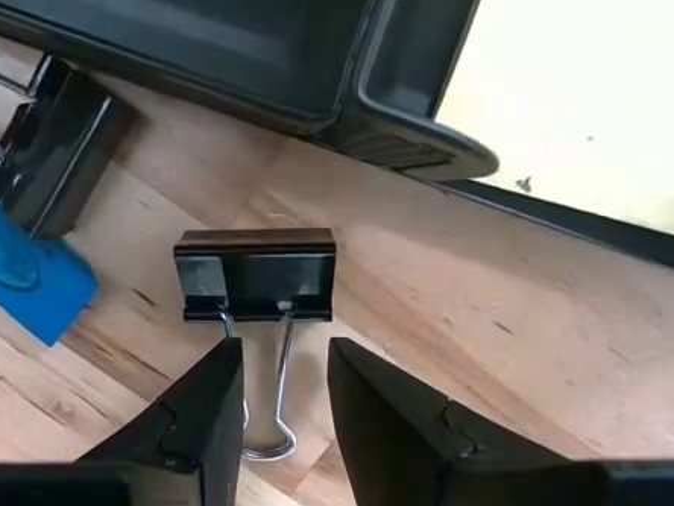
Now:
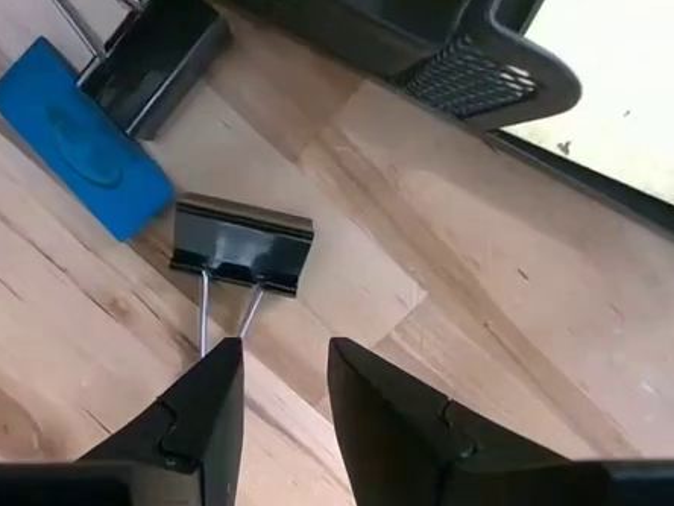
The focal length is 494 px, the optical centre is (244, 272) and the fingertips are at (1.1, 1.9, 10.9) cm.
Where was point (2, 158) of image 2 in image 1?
out of view
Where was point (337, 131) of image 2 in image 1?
[269, 197]
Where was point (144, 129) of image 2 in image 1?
[55, 223]
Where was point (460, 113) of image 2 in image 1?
[394, 166]
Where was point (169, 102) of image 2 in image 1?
[76, 191]
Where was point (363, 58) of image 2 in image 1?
[274, 123]
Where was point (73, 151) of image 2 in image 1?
out of view
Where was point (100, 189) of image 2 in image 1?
[20, 293]
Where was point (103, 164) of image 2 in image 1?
[19, 267]
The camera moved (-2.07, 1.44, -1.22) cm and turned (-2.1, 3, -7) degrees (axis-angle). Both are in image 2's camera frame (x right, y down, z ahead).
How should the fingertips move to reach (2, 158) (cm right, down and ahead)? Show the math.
Match in image 1: out of view, so can't triangulate
Depth by eye ≈ 12.5 cm
Right of the camera = (x − centre x) × depth ÷ focal length = (2 − 244) × 12.5 ÷ 494 = -6.1 cm
Down from the camera = (y − centre y) × depth ÷ focal length = (158 − 272) × 12.5 ÷ 494 = -2.9 cm
Offset = (right, down, depth) − fingertips = (-6.1, -2.9, 12.5) − (1.1, 1.9, 10.9) = (-7.2, -4.8, 1.6) cm
Between the fingers? no
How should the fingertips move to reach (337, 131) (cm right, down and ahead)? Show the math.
Match in image 1: (269, 197)
Lens distortion: small
Without the rotation = (269, 197) rotated by (2.1, -3, 7) degrees = (253, 181)
Parallax in x = 253 − 337 = -84 px
Pixels from centre = 253 − 244 = 9 px
Depth = (focal length × move right − pixels from centre × move ahead) ÷ parallax = (494 × (-2.07) − 9 × (-1.22)) ÷ (-84) = (-1022.58 − (-10.98)) ÷ (-84) = -1011.6 ÷ (-84) = 12.0 cm
Right of the camera = (x − centre x) × depth ÷ focal length = (337 − 244) × 12.0 ÷ 494 = 2.3 cm
Down from the camera = (y − centre y) × depth ÷ focal length = (131 − 272) × 12.0 ÷ 494 = -3.4 cm
Offset = (right, down, depth) − fingertips = (2.3, -3.4, 12.0) − (1.1, 1.9, 10.9) = (1.2, -5.3, 1.1) cm
Between the fingers? no
